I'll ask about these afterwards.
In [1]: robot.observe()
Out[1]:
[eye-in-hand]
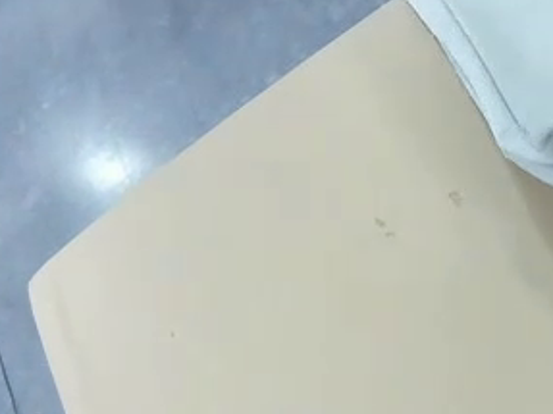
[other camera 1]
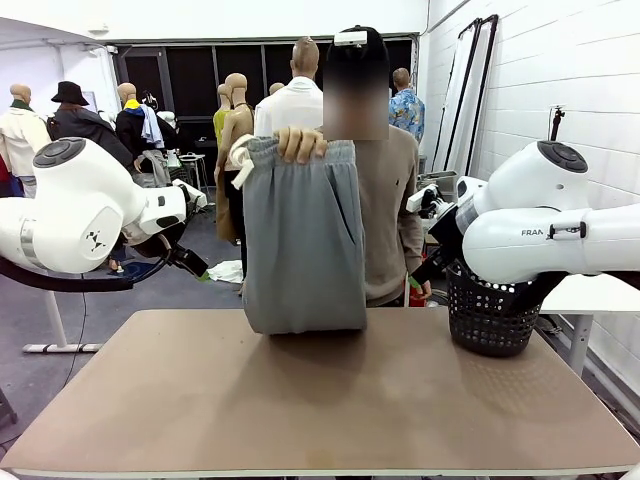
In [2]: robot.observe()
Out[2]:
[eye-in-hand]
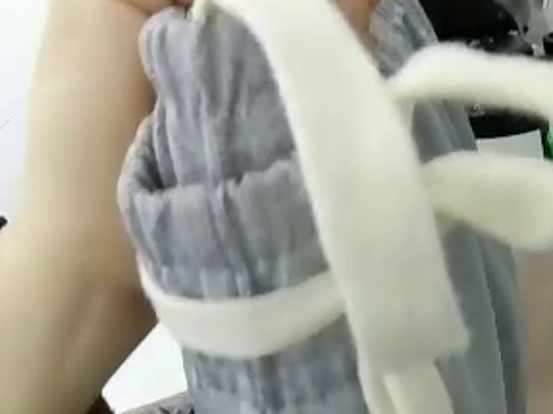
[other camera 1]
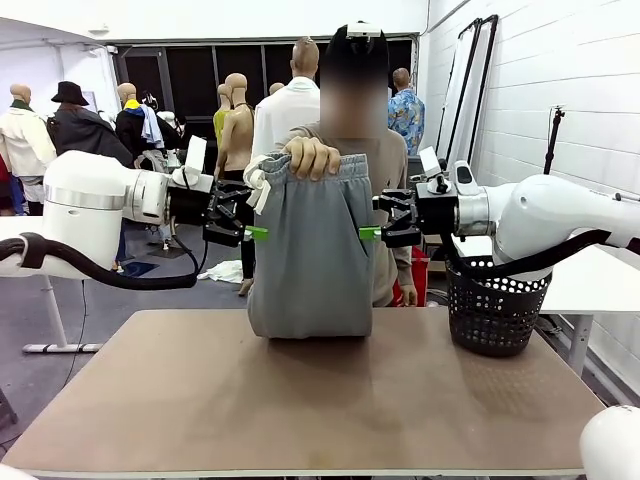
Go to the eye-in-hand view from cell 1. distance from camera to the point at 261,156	23in
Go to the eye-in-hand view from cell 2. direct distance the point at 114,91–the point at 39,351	3in
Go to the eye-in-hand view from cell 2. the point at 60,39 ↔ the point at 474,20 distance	10in
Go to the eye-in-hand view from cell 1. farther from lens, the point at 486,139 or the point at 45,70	The point at 45,70
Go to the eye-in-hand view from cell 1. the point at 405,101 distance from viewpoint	21in
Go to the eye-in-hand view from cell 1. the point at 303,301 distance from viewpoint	20in
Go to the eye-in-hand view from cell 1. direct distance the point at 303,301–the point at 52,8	84in
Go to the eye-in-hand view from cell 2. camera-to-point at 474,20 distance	14in
